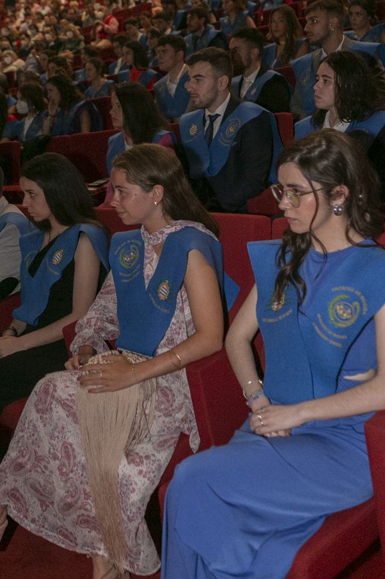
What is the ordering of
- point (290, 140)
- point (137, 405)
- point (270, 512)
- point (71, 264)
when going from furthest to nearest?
point (290, 140) → point (71, 264) → point (137, 405) → point (270, 512)

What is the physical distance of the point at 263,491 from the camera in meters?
1.34

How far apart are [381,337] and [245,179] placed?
5.46 ft

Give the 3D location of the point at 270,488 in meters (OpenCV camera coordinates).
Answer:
(0.15, 0.38, 1.35)

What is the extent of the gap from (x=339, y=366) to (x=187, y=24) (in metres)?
6.15

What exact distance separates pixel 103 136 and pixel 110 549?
278 centimetres

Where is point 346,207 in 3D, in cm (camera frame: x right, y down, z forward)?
(34, -18, 146)

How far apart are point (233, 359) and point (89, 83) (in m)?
5.41

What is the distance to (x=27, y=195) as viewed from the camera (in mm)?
2211

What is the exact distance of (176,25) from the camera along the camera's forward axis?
7.23 m

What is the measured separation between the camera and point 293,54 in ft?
14.9

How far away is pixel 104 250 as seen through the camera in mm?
2185

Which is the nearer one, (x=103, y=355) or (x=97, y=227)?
(x=103, y=355)

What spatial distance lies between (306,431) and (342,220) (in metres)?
0.46

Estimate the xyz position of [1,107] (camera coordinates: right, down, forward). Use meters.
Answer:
(-1.71, -1.62, 5.69)

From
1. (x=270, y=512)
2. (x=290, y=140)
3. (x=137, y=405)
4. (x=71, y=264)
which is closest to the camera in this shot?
(x=270, y=512)

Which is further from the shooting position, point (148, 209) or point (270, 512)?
point (148, 209)

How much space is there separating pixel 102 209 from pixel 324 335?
132 centimetres

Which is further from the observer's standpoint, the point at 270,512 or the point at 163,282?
the point at 163,282

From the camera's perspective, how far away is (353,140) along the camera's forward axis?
58.1 inches

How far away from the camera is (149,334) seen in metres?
1.83

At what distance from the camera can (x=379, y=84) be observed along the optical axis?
2.77 metres

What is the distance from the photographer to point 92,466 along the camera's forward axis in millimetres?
1703
